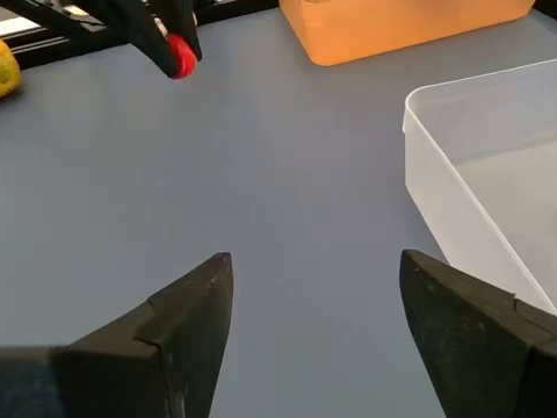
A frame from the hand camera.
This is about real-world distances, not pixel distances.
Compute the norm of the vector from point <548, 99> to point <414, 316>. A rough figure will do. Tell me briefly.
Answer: Around 23 centimetres.
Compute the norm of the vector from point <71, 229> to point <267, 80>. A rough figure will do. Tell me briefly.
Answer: Around 23 centimetres.
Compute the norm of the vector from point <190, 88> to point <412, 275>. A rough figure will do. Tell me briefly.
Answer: Around 34 centimetres.
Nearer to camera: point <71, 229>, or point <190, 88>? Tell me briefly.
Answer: Point <71, 229> is in front.
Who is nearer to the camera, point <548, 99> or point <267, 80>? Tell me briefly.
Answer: Point <548, 99> is closest.
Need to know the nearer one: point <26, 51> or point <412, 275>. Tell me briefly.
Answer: Point <412, 275>, it seems.
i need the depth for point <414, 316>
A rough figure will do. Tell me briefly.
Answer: 10 centimetres from the camera.
